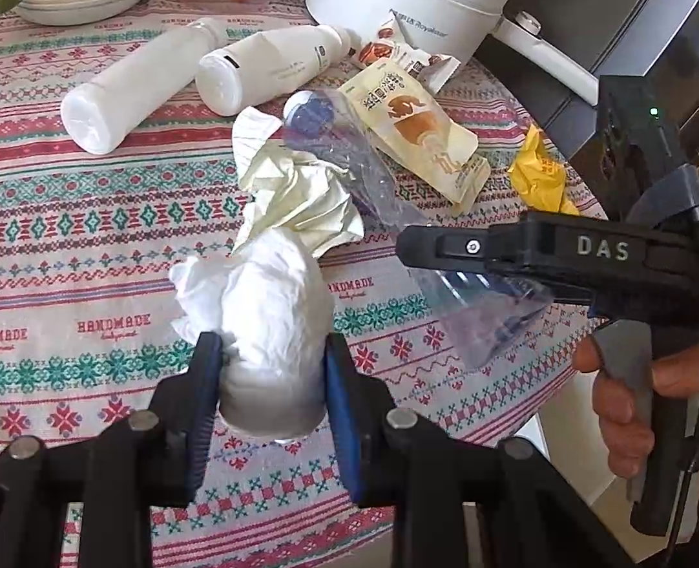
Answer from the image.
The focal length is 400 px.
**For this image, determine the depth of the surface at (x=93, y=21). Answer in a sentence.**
The depth of the surface at (x=93, y=21) is 0.259 meters.

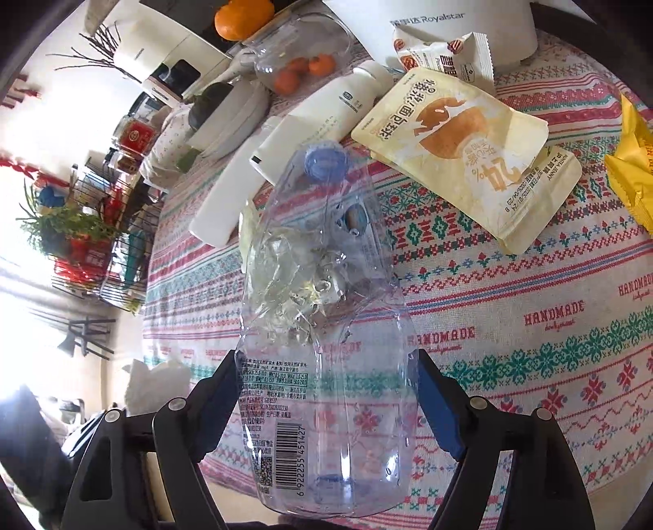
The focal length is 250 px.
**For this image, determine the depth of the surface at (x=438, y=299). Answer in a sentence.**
The depth of the surface at (x=438, y=299) is 0.136 meters.

